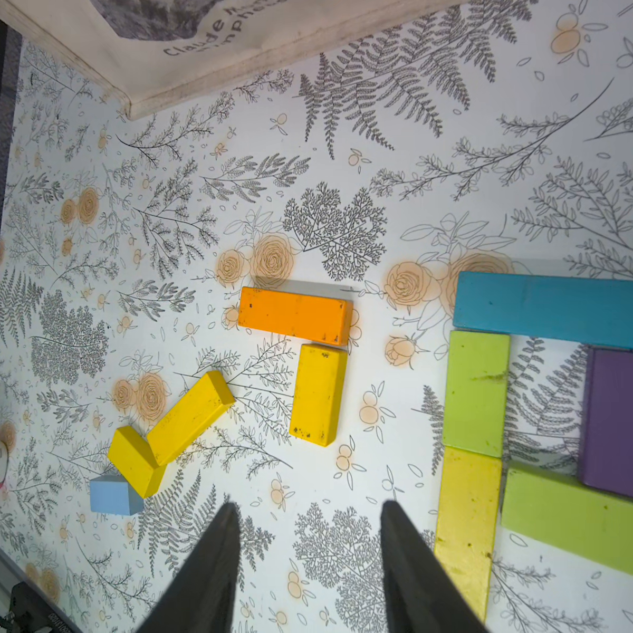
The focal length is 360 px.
**the move, not forward, that aims the claw at the teal block at pixel column 563, row 318?**
About 12.6 centimeters to the right and 1.0 centimeters up.

**How far forward must the end effector still travel before its fingertips draw level with the teal block at pixel column 563, row 318?**
Around 9.4 centimeters to go.

